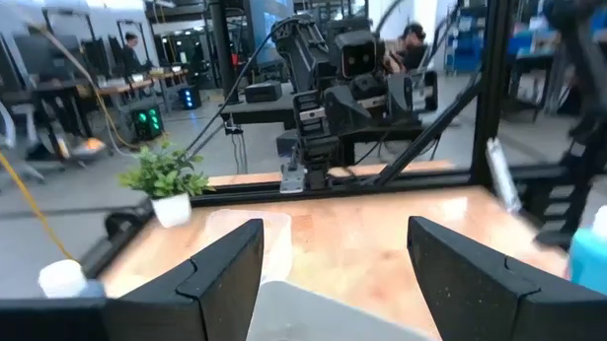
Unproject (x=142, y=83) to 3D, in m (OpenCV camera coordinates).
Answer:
(-2.241, -1.215, 4.431)

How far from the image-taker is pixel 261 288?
0.344 m

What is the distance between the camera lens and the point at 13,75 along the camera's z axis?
327.2cm

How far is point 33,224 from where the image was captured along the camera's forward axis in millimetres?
2563

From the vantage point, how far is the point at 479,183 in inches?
27.66

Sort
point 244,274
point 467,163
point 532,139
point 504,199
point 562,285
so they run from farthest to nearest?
point 532,139
point 467,163
point 504,199
point 244,274
point 562,285

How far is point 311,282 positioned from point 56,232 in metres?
2.754

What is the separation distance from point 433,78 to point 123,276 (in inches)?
21.57

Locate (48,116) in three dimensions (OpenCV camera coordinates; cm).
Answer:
(-282.9, -59.7, 351.7)

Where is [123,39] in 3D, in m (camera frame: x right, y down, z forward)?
(-2.460, -1.789, 4.347)

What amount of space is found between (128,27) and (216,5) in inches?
170.63

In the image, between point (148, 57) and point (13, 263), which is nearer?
point (13, 263)

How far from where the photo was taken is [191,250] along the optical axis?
567 millimetres

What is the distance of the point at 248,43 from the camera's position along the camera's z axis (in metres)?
0.971

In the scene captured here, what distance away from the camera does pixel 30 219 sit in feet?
8.730

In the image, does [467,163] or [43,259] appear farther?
[43,259]

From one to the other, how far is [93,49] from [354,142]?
13.554 ft

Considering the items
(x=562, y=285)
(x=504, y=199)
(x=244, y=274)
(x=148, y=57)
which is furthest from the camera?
(x=148, y=57)

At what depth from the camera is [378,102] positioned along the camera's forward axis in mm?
400

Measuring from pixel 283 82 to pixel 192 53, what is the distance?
4518mm

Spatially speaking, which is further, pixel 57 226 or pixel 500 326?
pixel 57 226

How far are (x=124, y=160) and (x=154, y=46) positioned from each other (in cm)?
192.5

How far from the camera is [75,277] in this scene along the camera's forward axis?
0.851ft
